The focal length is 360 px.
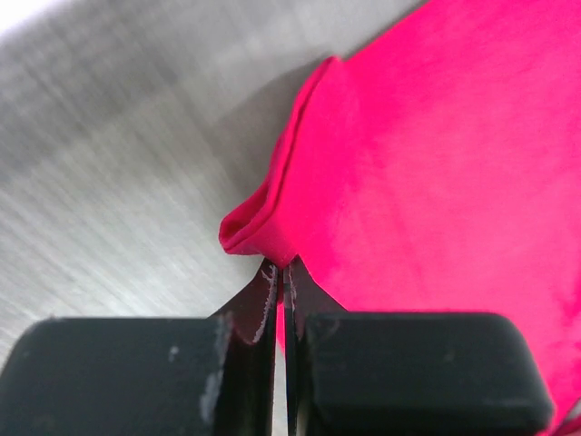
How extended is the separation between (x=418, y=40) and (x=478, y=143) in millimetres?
81

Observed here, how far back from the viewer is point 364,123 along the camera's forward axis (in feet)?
0.649

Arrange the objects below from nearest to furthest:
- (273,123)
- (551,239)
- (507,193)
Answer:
(273,123) → (507,193) → (551,239)

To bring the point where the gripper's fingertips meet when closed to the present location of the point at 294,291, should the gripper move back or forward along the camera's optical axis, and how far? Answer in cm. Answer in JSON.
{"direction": "back", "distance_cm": 4.8}

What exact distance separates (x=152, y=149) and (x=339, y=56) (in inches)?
4.21

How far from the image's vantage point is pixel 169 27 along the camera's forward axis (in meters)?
0.152

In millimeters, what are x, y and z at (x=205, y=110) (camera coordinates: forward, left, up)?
(171, 41, 53)

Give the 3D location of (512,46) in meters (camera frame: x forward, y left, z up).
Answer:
(0.213, -0.134, 0.105)

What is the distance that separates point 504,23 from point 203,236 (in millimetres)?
212

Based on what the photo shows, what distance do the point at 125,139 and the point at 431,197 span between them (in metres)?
0.183

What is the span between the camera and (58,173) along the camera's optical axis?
6.18 inches

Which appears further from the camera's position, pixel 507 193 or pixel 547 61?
pixel 507 193

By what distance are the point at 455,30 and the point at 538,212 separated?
16.5cm

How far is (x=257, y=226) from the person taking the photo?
0.486 feet

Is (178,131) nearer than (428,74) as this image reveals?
Yes

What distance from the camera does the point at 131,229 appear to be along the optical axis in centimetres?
17.9

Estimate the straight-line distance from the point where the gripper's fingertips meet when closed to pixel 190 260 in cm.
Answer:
7.2

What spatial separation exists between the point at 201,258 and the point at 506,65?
217mm

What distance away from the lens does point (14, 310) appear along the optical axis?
0.172m

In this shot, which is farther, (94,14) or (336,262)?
(336,262)

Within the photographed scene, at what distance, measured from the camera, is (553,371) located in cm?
38.2

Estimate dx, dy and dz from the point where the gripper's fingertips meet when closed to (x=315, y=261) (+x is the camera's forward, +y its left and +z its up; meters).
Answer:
(0.062, -0.017, -0.006)

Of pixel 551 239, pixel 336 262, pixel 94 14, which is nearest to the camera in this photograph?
pixel 94 14

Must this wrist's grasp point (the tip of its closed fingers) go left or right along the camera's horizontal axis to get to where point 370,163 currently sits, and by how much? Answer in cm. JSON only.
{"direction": "right", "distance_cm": 4.9}

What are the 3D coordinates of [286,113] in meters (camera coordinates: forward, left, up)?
(0.187, 0.003, 0.056)

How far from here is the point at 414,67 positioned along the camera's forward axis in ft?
0.645

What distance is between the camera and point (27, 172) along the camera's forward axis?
6.00 inches
